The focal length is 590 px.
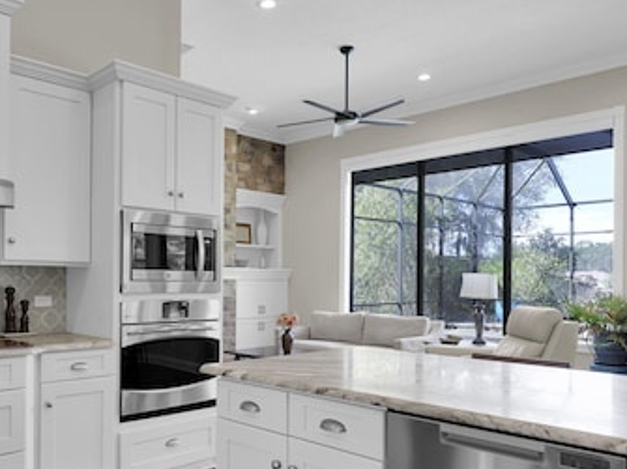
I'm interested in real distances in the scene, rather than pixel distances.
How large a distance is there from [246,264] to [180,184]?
471cm

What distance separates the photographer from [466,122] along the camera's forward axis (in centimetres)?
701

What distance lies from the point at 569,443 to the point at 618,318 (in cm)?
450

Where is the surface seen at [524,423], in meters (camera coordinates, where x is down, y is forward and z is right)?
(0.45, 1.46, 0.49)

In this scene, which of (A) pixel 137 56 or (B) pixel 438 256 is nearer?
(A) pixel 137 56

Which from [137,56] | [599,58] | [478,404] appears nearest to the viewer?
[478,404]

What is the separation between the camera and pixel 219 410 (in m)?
2.12

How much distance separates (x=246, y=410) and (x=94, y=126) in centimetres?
210

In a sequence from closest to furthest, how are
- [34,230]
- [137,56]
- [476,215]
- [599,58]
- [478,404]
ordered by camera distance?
1. [478,404]
2. [34,230]
3. [137,56]
4. [599,58]
5. [476,215]

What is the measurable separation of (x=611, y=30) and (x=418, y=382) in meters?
4.60

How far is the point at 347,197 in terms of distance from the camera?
7.99 meters

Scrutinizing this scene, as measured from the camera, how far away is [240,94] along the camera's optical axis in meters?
6.72

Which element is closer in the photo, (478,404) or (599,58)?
(478,404)

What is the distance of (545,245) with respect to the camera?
21.6 ft

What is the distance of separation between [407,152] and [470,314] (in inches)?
81.8

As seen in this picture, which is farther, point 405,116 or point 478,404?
point 405,116

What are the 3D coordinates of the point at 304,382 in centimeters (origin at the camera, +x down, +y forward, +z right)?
(48, 189, -4)

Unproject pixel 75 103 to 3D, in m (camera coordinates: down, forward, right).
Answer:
(-0.76, 3.29, -1.38)

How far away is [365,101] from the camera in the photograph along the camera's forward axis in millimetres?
7258

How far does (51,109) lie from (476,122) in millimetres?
4987

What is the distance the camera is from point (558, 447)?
1444mm

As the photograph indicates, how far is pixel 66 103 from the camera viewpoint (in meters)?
3.24

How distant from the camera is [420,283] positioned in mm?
7600
